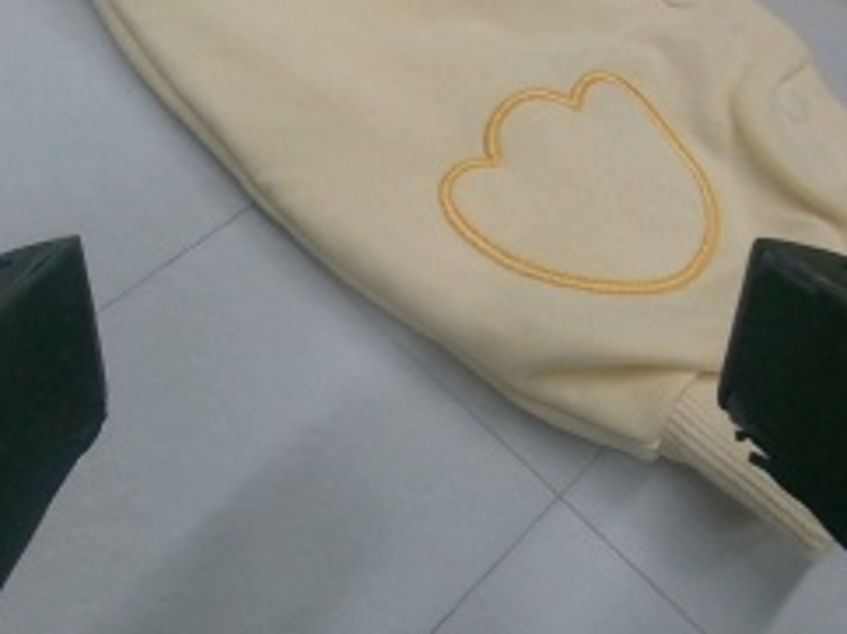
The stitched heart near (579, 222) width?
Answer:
5.7 centimetres
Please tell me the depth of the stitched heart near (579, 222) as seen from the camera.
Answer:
16.2 centimetres
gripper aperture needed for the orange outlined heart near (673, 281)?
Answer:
5.9 centimetres
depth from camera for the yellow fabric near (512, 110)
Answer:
17.7 centimetres
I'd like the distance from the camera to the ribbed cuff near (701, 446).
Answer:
13.9 centimetres
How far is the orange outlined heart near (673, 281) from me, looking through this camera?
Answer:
15.5 centimetres
